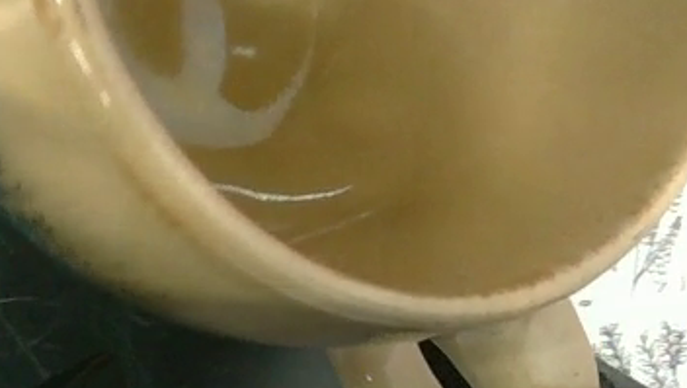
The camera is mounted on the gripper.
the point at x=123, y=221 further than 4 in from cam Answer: no
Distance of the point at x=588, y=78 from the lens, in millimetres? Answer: Around 119 mm.
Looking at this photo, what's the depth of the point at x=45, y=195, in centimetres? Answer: The point at x=45, y=195 sits about 8.0 cm away.
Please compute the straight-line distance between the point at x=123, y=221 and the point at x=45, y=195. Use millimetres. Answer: Just about 9 mm.
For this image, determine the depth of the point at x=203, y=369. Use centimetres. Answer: Looks like 16.6 cm.
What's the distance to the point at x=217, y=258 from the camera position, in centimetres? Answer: Maybe 7.5 cm.
